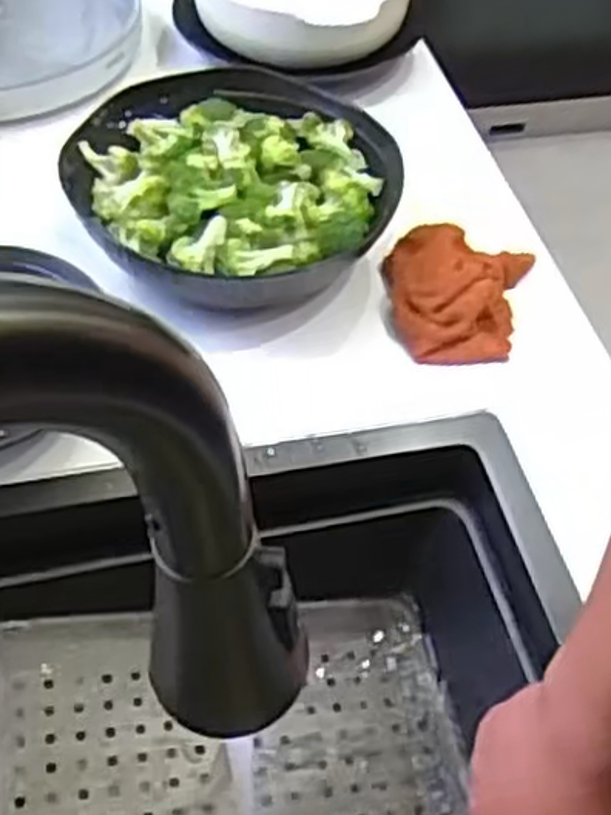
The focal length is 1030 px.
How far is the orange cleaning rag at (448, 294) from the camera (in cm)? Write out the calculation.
Edge pixels: (380, 266), (533, 266)
Actual span ≈ 11.6 cm
Apparent span = 533 − 380 = 153 px
Distance = focal length × actual span / apparent span = 1030 × 11.6 / 153 = 78.1 cm
